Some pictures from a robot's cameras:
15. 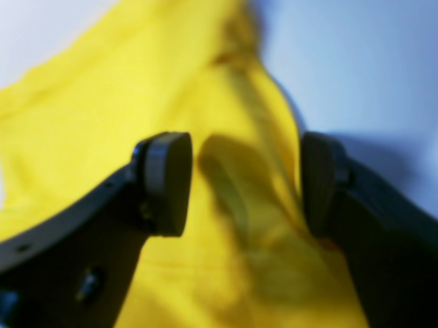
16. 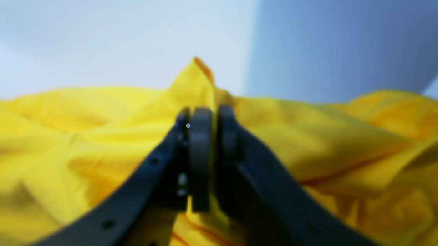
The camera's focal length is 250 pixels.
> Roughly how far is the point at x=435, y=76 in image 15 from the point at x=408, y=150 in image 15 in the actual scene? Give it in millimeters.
I get 34 millimeters.
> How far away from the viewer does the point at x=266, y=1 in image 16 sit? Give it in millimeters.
278 millimeters from the camera.
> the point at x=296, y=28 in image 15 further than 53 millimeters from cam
Yes.
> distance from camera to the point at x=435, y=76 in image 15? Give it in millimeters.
It's about 100 millimeters away.
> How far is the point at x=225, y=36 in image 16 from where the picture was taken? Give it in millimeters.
274 millimeters from the camera.
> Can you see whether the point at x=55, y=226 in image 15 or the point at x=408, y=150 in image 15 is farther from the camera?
The point at x=408, y=150 in image 15.
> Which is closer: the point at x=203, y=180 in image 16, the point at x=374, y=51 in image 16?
Going with the point at x=203, y=180 in image 16.
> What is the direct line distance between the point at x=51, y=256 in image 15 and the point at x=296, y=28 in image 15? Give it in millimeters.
Close to 131 millimeters.
